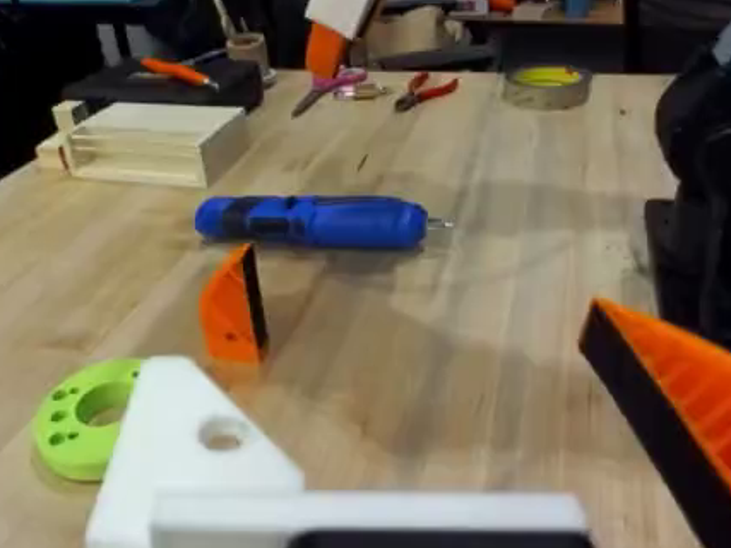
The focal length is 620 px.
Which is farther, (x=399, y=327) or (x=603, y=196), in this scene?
(x=603, y=196)

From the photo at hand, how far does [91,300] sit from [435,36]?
4.450 ft

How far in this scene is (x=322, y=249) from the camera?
0.55 metres

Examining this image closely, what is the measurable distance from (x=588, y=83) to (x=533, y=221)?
1.142ft

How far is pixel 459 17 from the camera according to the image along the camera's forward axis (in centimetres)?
193.6

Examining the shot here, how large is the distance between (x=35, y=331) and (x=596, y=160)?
1.842 ft

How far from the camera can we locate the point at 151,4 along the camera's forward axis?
1686mm

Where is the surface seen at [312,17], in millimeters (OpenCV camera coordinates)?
(-33, -159, 385)

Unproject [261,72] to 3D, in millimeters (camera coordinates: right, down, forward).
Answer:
(-161, -308, 942)

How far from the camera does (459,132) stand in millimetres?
756

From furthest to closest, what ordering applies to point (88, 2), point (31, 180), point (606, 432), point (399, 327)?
point (88, 2), point (31, 180), point (399, 327), point (606, 432)

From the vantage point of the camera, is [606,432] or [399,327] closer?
[606,432]

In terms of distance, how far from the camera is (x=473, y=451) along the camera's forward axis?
1.186 ft

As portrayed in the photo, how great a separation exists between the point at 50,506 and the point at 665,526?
32.0cm

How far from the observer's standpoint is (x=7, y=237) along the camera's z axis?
58.9 centimetres

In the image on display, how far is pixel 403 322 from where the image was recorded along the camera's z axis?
1.506 ft

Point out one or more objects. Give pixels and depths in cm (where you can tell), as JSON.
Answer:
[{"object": "blue screwdriver", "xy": [314, 221], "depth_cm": 52.4}, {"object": "pale wooden rack", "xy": [151, 141], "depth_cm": 67.2}, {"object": "bare white holder", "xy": [185, 470]}]

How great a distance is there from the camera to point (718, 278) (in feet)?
1.43
